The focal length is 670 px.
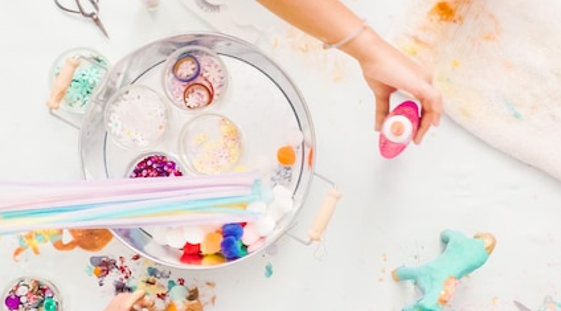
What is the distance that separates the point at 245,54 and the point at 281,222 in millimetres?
277

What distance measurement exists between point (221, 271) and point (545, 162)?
0.57 metres

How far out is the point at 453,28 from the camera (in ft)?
3.69

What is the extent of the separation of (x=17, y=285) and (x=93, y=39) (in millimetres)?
430

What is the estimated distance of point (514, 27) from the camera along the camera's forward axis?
1119 millimetres

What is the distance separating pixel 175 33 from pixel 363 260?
0.49 meters

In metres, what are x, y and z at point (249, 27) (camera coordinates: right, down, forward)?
(-0.05, -0.21, 1.13)

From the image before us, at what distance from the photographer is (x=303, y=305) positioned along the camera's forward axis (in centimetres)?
111

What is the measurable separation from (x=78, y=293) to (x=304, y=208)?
0.40 m

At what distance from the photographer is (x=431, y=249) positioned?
3.61 feet

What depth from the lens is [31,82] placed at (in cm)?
113

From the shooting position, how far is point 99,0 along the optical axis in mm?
1132

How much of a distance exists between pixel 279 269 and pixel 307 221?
0.09m

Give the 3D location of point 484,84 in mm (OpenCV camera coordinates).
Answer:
(342, -119, 1118)

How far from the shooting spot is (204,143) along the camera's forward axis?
1088mm

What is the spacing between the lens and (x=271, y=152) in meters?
1.08

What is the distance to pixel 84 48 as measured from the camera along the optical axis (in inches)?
44.2

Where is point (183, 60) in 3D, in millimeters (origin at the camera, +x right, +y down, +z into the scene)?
(-157, -153, 1083)
